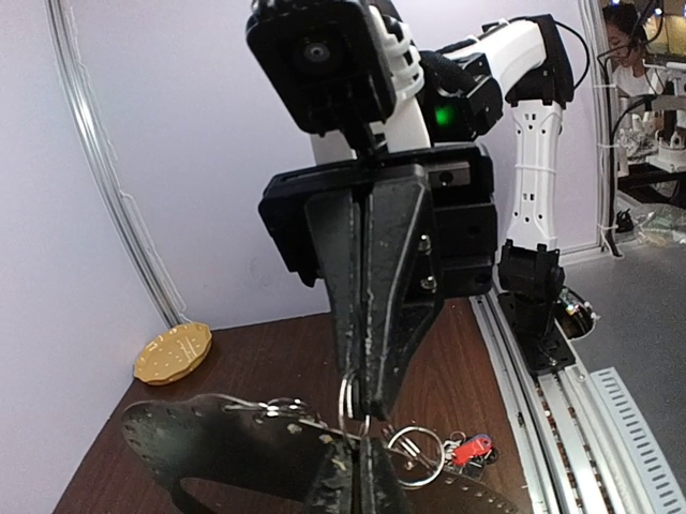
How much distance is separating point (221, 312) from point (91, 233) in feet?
1.16

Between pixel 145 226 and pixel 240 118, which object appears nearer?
pixel 240 118

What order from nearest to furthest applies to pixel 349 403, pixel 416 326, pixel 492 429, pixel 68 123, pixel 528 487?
pixel 349 403 < pixel 416 326 < pixel 528 487 < pixel 492 429 < pixel 68 123

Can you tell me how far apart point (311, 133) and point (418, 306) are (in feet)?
0.26

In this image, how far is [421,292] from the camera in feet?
0.47

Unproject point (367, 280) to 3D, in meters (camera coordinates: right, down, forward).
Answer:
(0.004, 0.004, 0.111)

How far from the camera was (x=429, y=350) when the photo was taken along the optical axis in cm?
54.3

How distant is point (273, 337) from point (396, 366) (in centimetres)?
60.2

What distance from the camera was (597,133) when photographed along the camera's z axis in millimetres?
544

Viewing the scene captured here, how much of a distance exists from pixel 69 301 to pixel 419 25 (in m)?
0.80

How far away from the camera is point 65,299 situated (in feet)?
1.74

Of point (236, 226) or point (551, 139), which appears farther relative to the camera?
point (236, 226)

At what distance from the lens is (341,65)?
0.09 m

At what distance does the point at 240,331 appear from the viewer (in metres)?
0.73

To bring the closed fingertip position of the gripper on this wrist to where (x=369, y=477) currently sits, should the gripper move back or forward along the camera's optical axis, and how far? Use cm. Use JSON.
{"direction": "back", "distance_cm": 2.3}

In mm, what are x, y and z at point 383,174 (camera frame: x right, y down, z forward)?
(11, -35, 131)

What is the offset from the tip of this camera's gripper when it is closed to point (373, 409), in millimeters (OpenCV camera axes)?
(5, -13, 2)

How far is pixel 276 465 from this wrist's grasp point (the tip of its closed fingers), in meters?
0.03

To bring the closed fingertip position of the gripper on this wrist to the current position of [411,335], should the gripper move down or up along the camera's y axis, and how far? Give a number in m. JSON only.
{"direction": "up", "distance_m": 0.027}

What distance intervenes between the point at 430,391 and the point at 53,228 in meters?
0.72

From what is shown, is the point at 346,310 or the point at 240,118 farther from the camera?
the point at 240,118

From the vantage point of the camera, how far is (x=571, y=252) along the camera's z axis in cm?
64.9

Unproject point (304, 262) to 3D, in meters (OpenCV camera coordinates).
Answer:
(-0.023, -0.002, 0.168)

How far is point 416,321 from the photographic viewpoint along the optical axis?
0.14 metres

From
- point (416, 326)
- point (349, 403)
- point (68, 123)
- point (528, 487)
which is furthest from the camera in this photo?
point (68, 123)

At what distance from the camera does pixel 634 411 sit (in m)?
0.32

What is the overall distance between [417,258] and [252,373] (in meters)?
0.54
